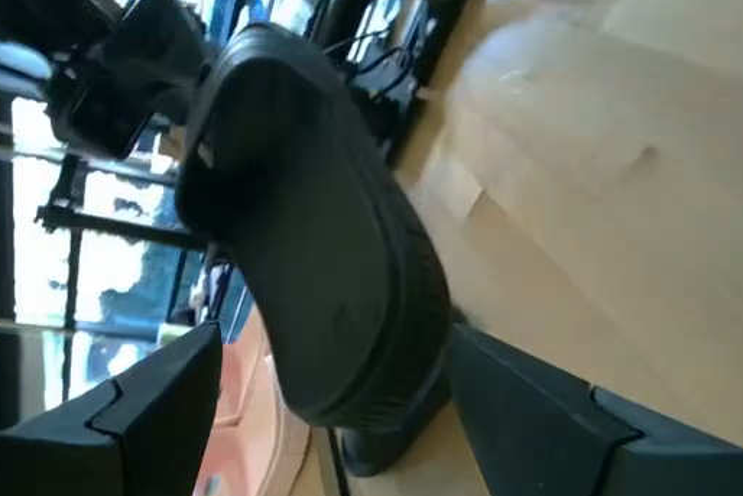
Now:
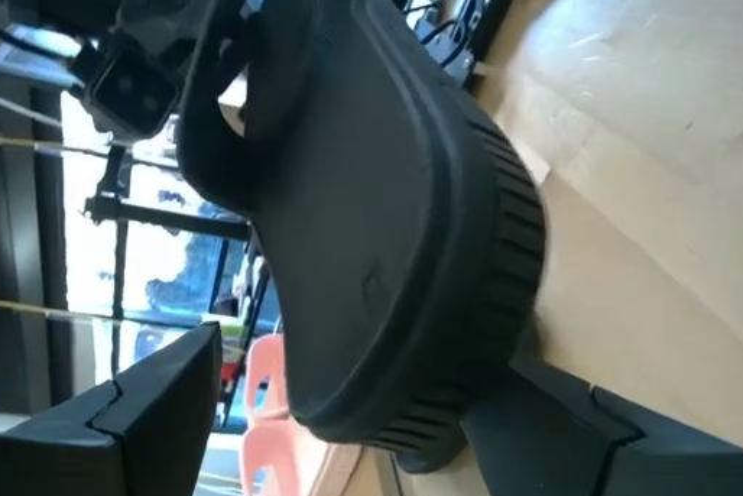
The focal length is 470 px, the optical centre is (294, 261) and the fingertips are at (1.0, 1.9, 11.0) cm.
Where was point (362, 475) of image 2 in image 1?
[306, 477]
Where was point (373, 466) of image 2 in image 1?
[317, 469]
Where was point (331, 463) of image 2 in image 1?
[277, 467]
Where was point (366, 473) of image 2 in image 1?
[310, 476]
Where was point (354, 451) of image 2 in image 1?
[299, 456]
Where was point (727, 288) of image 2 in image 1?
[620, 297]
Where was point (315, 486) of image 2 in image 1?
[262, 490]
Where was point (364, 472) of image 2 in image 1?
[308, 475]
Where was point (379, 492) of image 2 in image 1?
[321, 494]
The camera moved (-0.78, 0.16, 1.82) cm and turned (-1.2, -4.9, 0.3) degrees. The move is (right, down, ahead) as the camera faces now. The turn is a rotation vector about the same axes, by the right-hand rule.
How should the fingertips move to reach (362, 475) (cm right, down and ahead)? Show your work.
In image 1: (306, 477)
Lens distortion: small
Without the rotation = (306, 477) rotated by (1.2, 4.9, -0.3) degrees = (347, 466)
Disparity in x = 347 - 362 = -15 px
Pixels from centre = 347 - 294 = 53 px
Depth = (focal length * move right - pixels from centre * move ahead) / disparity = (470 * (-0.78) - 53 * 1.82) / (-15) = (-366.6 - 96.46) / (-15) = -463.06 / (-15) = 30.9 cm
Right of the camera = (x - centre x) * depth / focal length = (362 - 294) * 30.9 / 470 = 4.5 cm
Down from the camera = (y - centre y) * depth / focal length = (475 - 261) * 30.9 / 470 = 14.1 cm
From the fingertips = (right, down, depth) - fingertips = (4.5, 14.1, 30.9) - (1.0, 1.9, 11.0) = (3.5, 12.2, 19.9) cm
Would the fingertips close on that exact spot? no
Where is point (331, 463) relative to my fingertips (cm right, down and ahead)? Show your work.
In image 1: (277, 467)
Lens distortion: small
Without the rotation = (277, 467) rotated by (1.2, 4.9, -0.3) degrees = (318, 455)
Disparity in x = 318 - 331 = -13 px
Pixels from centre = 318 - 294 = 24 px
Depth = (focal length * move right - pixels from centre * move ahead) / disparity = (470 * (-0.78) - 24 * 1.82) / (-13) = (-366.6 - 43.68) / (-13) = -410.28 / (-13) = 31.6 cm
Right of the camera = (x - centre x) * depth / focal length = (331 - 294) * 31.6 / 470 = 2.5 cm
Down from the camera = (y - centre y) * depth / focal length = (463 - 261) * 31.6 / 470 = 13.6 cm
From the fingertips = (right, down, depth) - fingertips = (2.5, 13.6, 31.6) - (1.0, 1.9, 11.0) = (1.5, 11.7, 20.6) cm
Would the fingertips close on that exact spot? no
